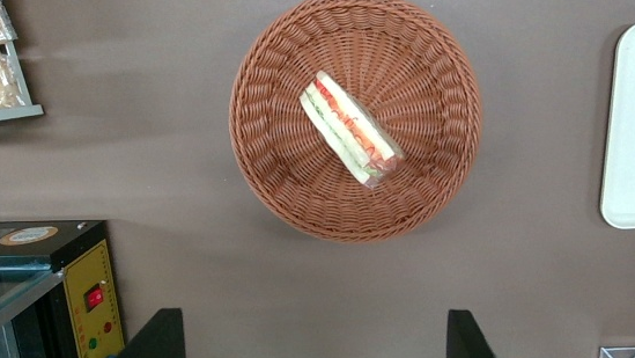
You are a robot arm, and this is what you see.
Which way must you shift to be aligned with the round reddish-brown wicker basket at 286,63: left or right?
left

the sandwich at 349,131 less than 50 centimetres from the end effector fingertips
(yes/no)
yes

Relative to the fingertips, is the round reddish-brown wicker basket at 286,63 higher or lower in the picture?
higher

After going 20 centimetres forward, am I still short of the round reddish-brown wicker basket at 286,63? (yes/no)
yes

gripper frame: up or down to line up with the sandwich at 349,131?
up

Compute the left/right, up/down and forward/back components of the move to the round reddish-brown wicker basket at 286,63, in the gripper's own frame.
left 6.6 centimetres, up 12.0 centimetres and forward 41.1 centimetres

